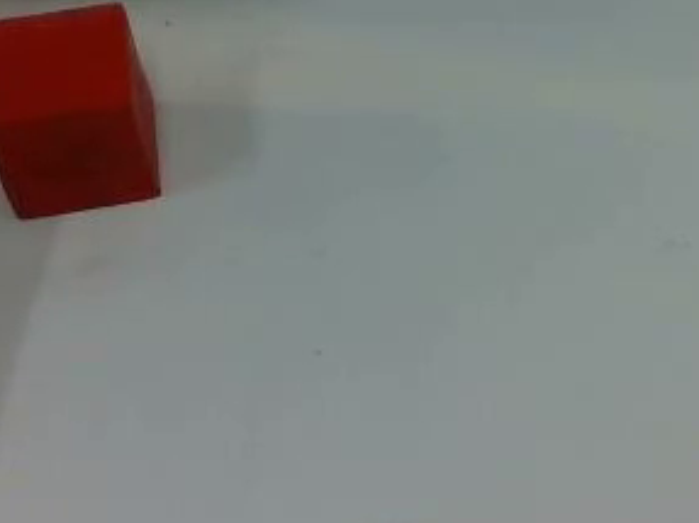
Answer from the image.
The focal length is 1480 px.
Q1. Give an estimate of the distance between the point at (602, 205) and the point at (283, 375). Answer in inches. Format: JSON
A1. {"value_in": 4.8}

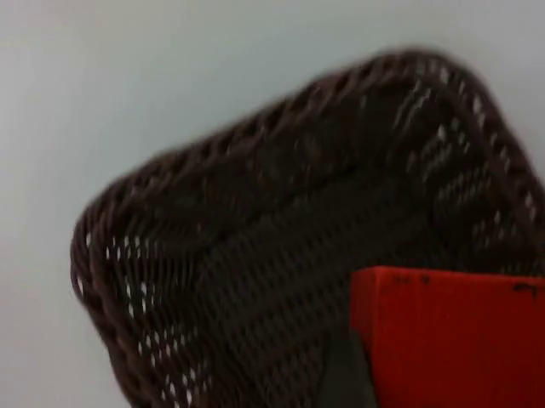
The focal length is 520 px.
Q2. Give an estimate of the distance between the point at (62, 202) and the point at (96, 154). Answer in inches. Format: JSON
A2. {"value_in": 1.2}

